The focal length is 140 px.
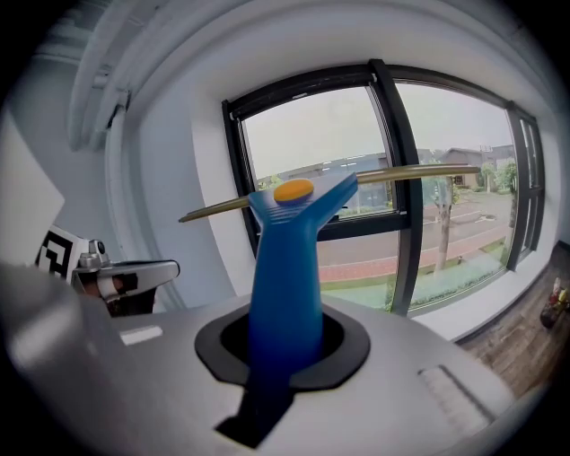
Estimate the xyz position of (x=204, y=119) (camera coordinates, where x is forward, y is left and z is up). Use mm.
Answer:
(499, 399, 529)

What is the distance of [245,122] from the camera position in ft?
2.31

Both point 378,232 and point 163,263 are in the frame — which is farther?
point 378,232

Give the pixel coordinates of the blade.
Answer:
(401,173)

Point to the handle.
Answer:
[285,267]

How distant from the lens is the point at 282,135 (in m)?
0.69

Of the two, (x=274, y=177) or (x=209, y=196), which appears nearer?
(x=209, y=196)

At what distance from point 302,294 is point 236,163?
2.606 feet

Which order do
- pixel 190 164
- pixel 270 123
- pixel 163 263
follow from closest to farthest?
1. pixel 163 263
2. pixel 190 164
3. pixel 270 123

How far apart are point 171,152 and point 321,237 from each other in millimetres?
885

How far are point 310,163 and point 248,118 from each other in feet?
1.54

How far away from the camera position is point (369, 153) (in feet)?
1.91

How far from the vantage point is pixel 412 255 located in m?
0.57

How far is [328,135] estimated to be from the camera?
0.62 m

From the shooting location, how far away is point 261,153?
2.423 ft

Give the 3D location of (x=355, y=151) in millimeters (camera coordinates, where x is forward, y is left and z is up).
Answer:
(602, -365, 401)

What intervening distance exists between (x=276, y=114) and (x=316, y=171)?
429 mm

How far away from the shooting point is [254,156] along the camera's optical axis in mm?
752

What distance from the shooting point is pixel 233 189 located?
27.93 inches
